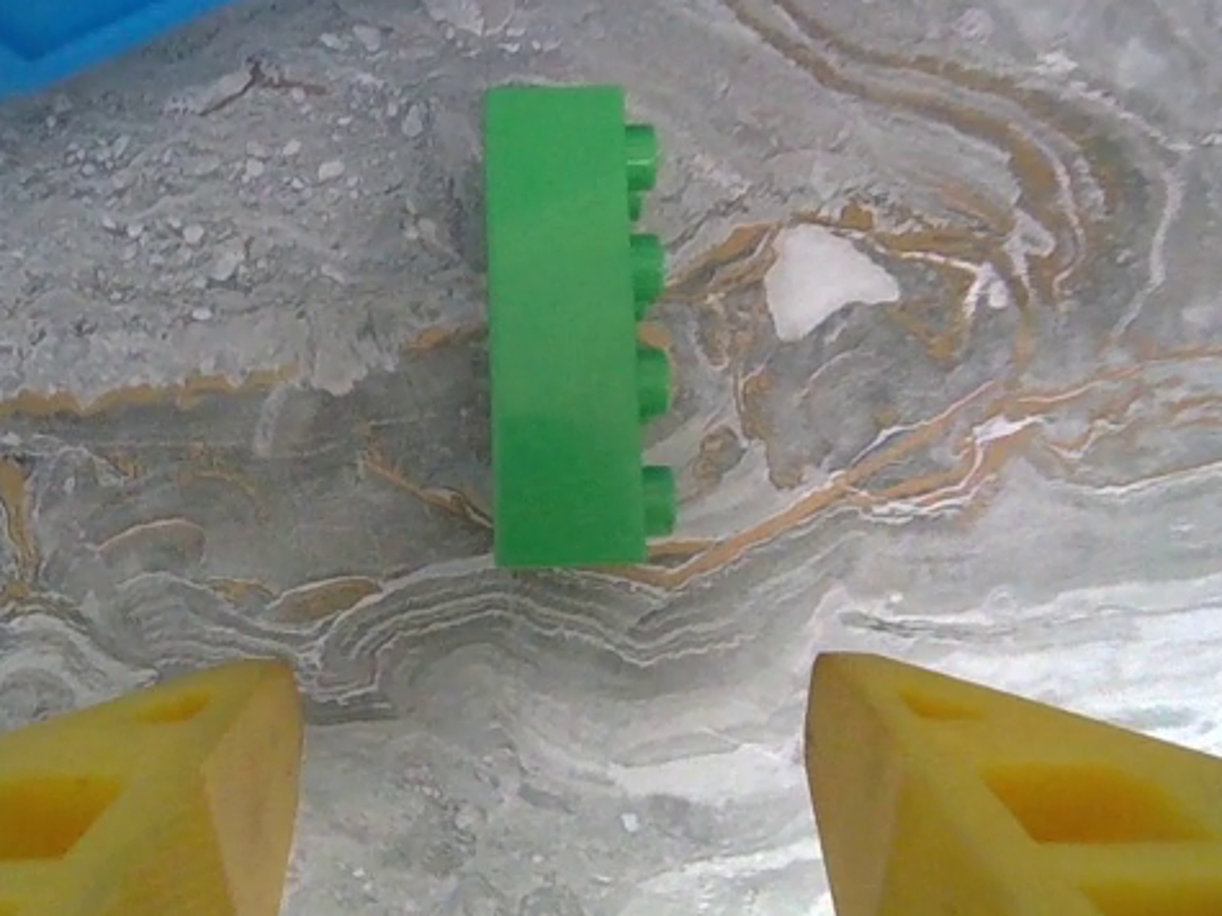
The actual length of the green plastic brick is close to 6.4 cm.
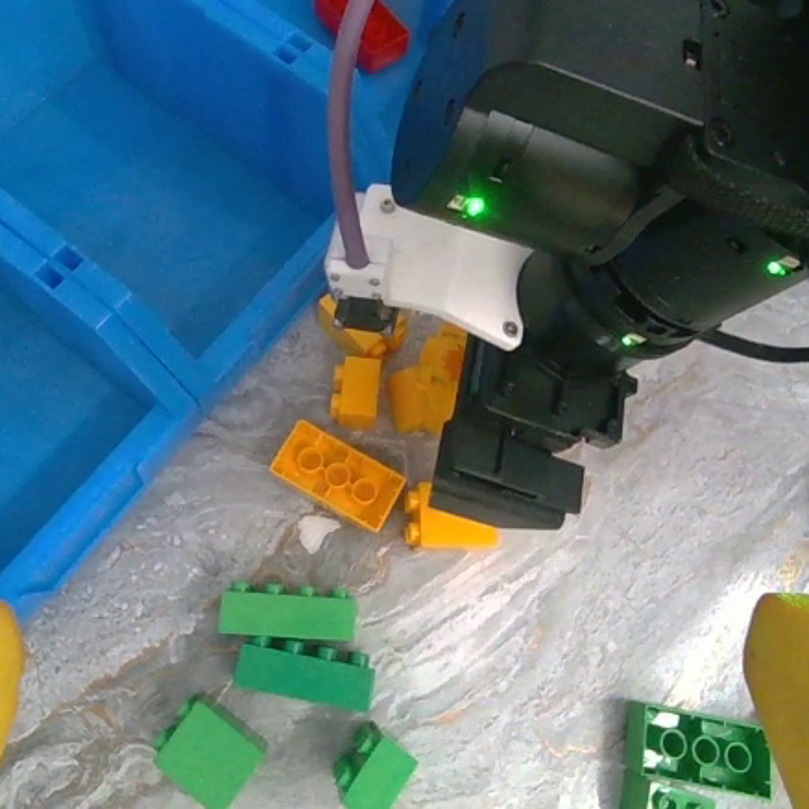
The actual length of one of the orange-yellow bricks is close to 6.5 cm.
